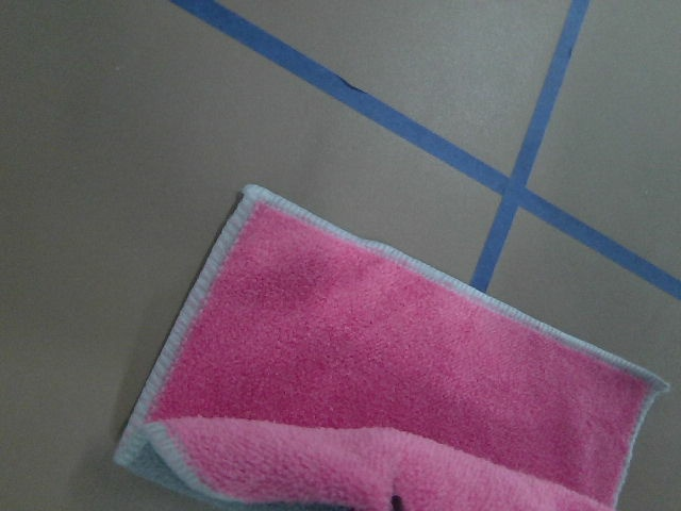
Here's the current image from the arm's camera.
Prompt: I need to know: is the surface at (49,320) over 8 cm from the camera?
Response: yep

Prompt: Estimate, in the real 3D scene, the distance from the surface at (244,163) to the surface at (575,241). I need it in cm. A rough figure will do. Leave out the unit.
Response: 17

Prompt: Which one is farther, camera-wise: the surface at (204,380) or the surface at (575,241)?
Response: surface at (575,241)

Prompt: How far back from the lens is the surface at (166,398), in cm? A rough figure will do. Leave out the unit.
Response: 19

